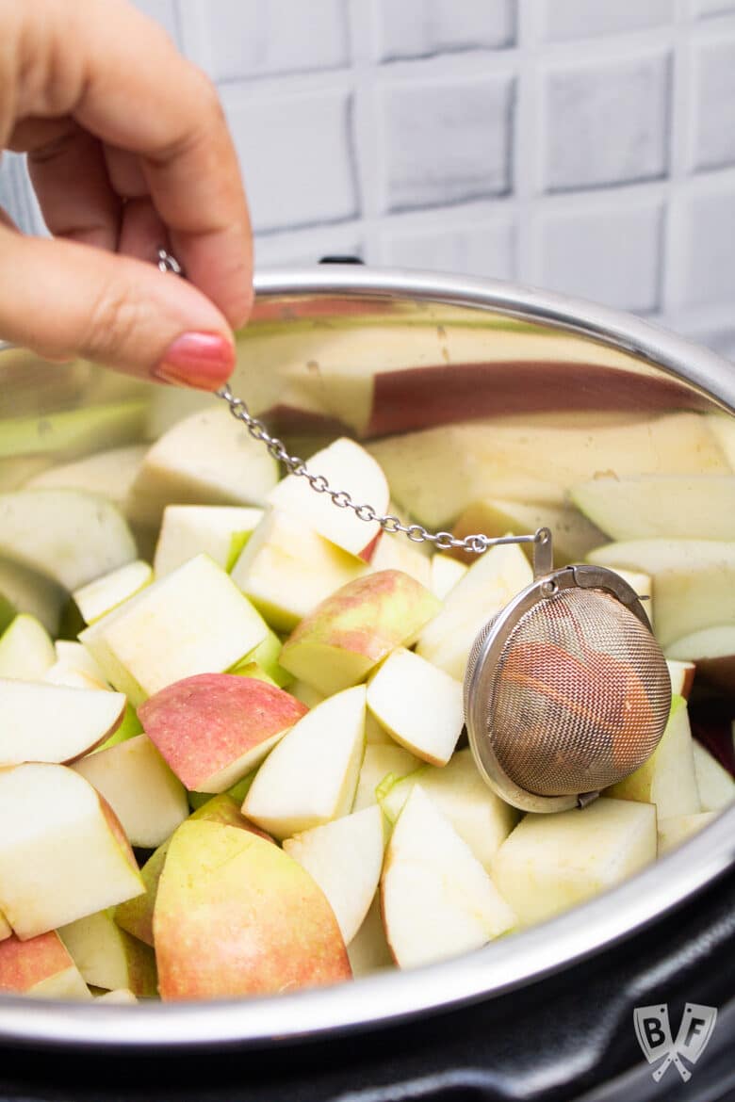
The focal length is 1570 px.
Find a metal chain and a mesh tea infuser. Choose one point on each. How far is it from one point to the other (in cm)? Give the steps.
Metal chain: pixel (343, 494), depth: about 34.7 cm
Mesh tea infuser: pixel (537, 663), depth: about 34.3 cm
Gap in the image plane: about 5.7 cm
Depth gap = 34.7 - 34.3 = 0.4 cm
Distance = sqrt(gap in the image plane^2 + depth gap^2) = sqrt(5.7^2 + 0.4^2) = 5.7 cm
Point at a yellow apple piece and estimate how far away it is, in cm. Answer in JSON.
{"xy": [239, 919], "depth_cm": 29.3}
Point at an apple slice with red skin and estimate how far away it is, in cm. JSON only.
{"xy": [217, 726], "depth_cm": 32.9}
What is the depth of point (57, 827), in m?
0.30
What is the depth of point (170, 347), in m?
0.27
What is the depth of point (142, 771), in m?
0.34
